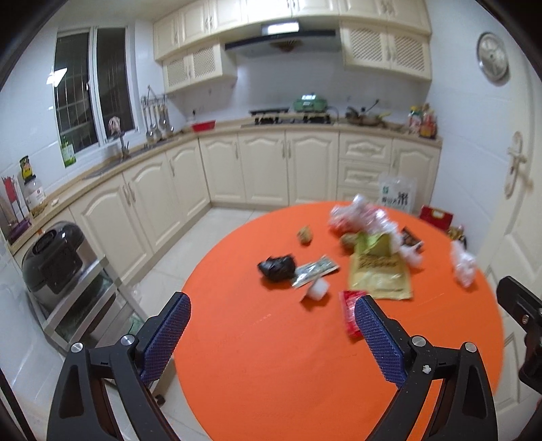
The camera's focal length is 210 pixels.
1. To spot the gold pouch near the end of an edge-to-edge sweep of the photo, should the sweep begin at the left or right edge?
left
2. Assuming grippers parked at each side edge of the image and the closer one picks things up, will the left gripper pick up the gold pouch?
no
